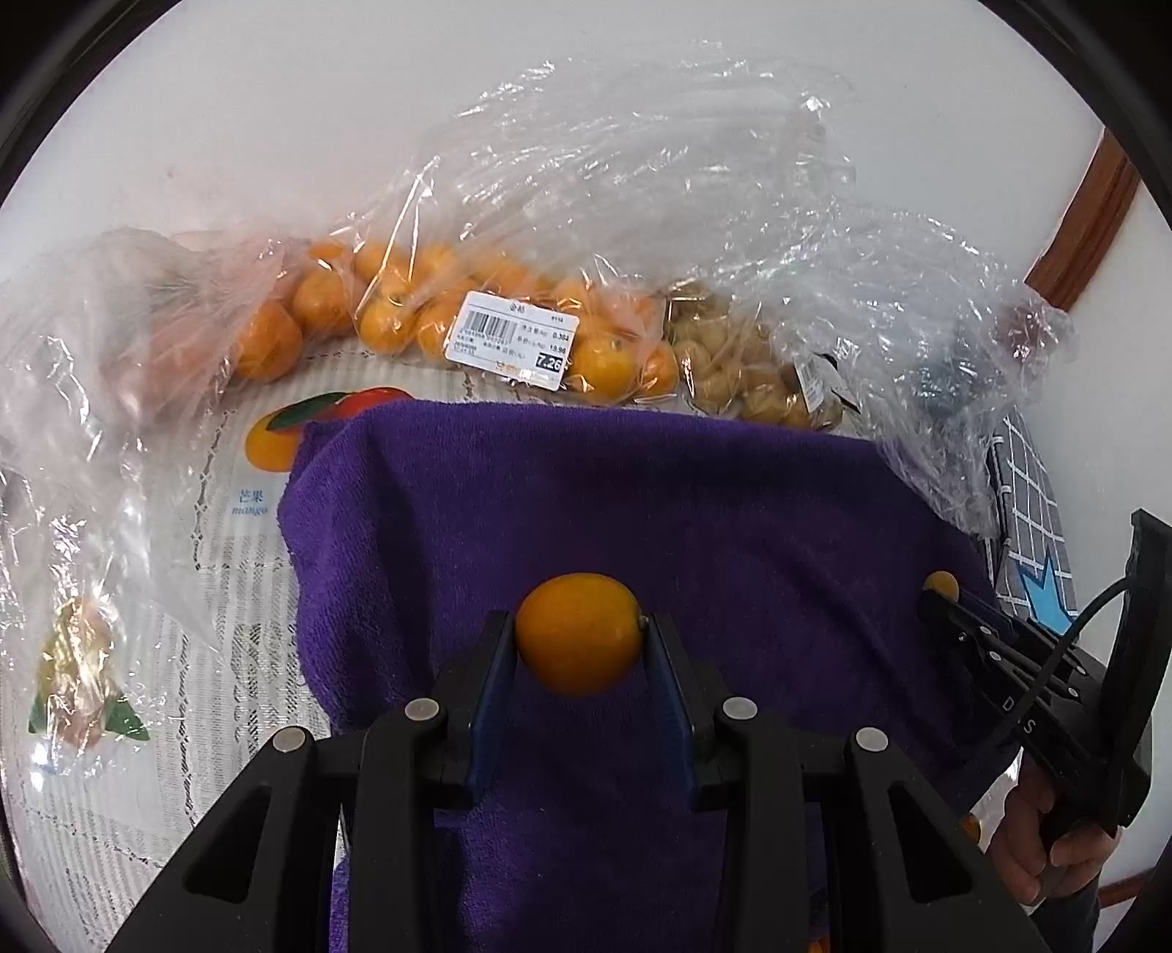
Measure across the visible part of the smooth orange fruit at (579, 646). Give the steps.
Physical size ≈ 3.2 cm
Endpoints: (571, 573), (585, 694)
Size in the image = √((585 - 571)² + (694 - 573)²) = 122 px
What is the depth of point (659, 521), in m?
0.189
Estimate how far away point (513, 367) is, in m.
0.201
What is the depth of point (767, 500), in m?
0.208
